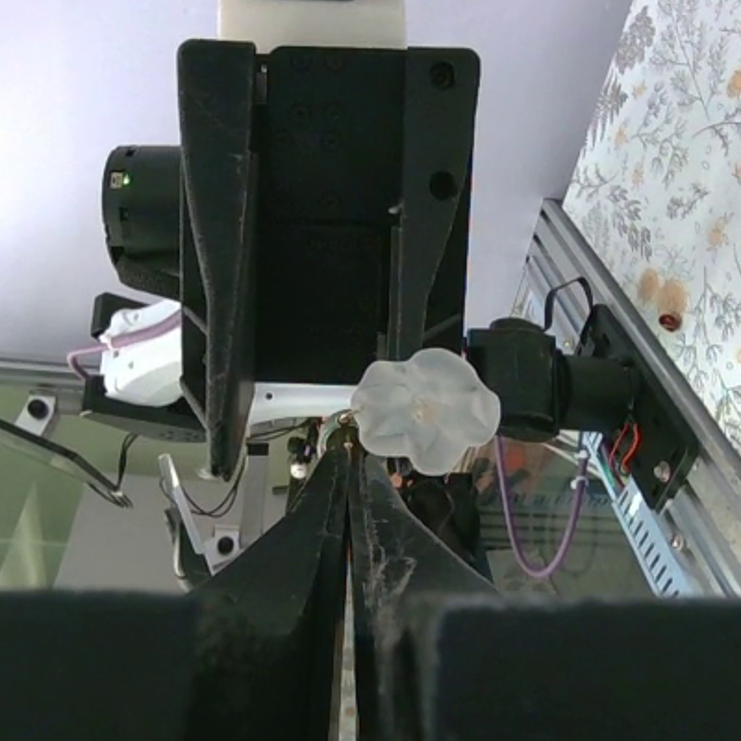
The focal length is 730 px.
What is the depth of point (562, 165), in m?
0.802
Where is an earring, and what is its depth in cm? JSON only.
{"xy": [427, 406], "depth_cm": 14.4}
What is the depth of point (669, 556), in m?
0.528
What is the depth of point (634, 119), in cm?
63.7
